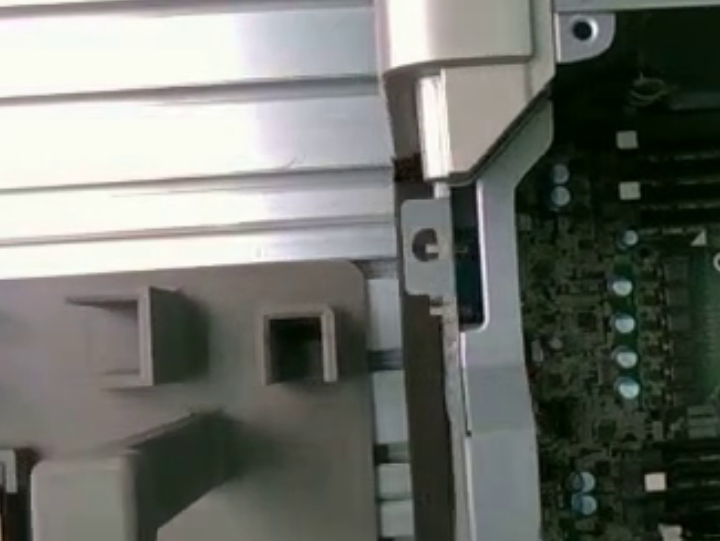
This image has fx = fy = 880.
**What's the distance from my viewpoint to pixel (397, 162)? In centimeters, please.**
34 centimeters

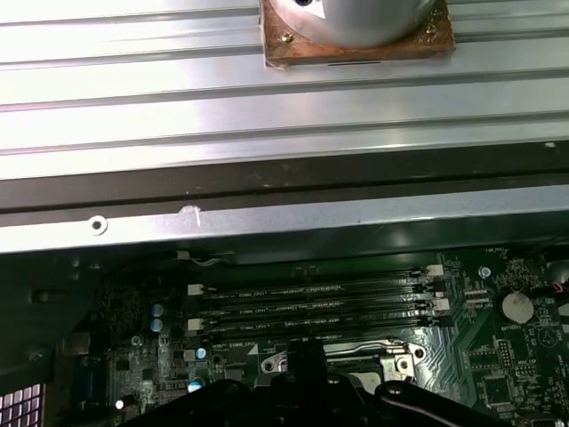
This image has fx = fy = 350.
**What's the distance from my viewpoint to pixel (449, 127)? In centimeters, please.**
28 centimeters

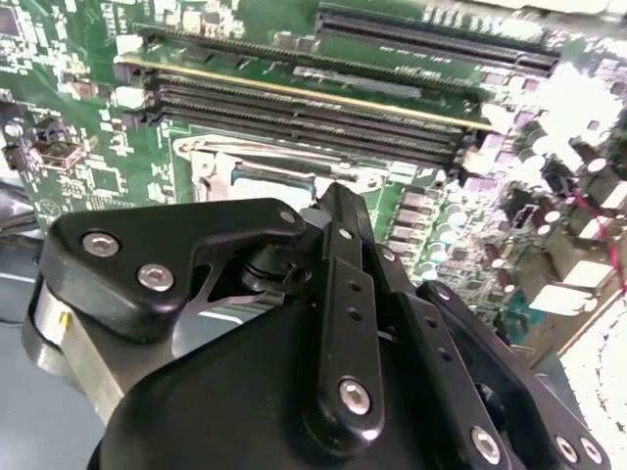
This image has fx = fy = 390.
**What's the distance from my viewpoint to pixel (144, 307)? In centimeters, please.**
7 centimeters

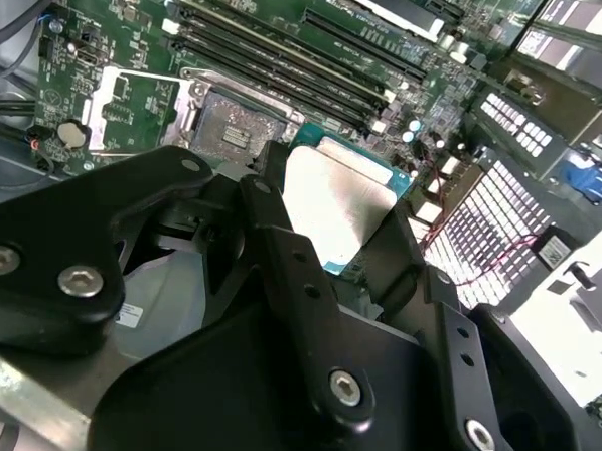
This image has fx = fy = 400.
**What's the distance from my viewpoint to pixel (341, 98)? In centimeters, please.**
28 centimeters

